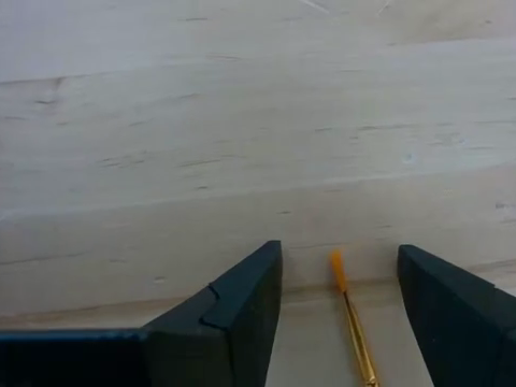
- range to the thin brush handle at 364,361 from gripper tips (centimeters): 3
